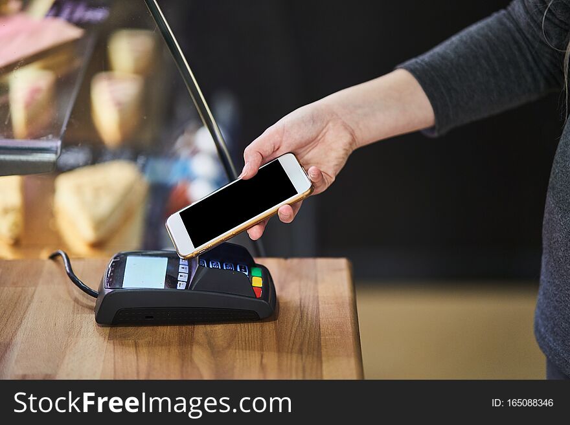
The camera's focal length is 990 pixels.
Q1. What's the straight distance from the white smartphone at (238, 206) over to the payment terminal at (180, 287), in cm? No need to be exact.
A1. 9 cm

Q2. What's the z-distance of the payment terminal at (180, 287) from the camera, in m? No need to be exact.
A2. I'd estimate 0.88 m.

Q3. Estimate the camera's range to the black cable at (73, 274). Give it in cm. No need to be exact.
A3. 94 cm or so.

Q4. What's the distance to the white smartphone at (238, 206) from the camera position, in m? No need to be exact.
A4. I'd estimate 0.91 m.

